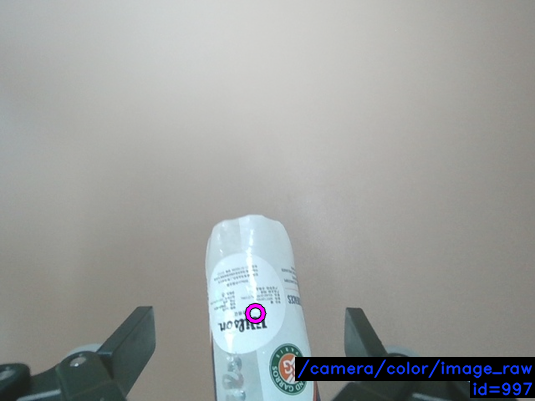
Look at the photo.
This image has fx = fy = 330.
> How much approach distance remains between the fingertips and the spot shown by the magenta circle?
Roughly 5.0 centimeters
